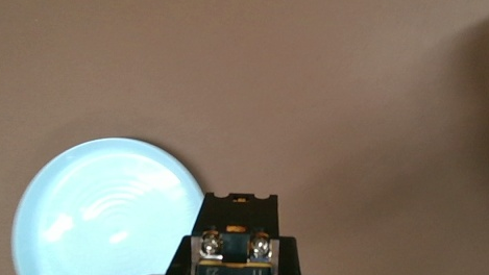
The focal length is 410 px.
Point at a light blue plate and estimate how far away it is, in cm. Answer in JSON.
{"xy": [103, 218], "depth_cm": 38.4}
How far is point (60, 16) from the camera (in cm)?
41.0
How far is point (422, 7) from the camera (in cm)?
41.5
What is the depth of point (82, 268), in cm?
37.9
